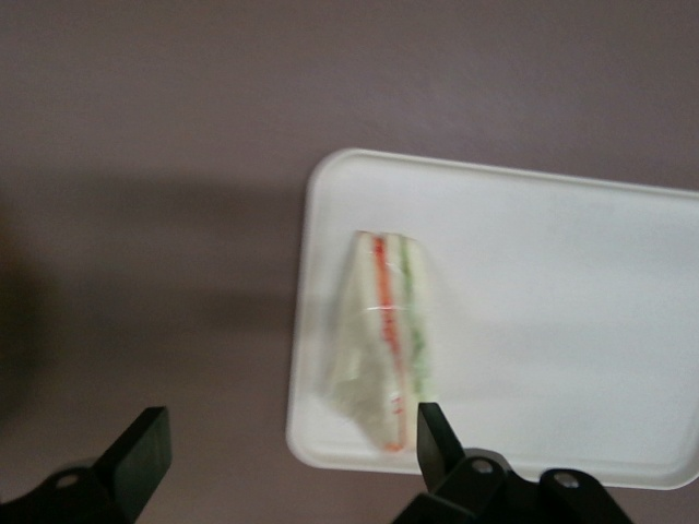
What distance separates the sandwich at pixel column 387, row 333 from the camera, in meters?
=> Roughly 0.290 m.
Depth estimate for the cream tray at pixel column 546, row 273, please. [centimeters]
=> Looks like 32.9 cm.
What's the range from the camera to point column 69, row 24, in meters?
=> Its depth is about 0.276 m.
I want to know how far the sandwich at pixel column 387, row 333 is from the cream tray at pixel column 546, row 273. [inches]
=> It's about 5.5 in.
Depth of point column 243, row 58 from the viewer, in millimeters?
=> That's 285 mm.
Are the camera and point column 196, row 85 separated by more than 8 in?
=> Yes.
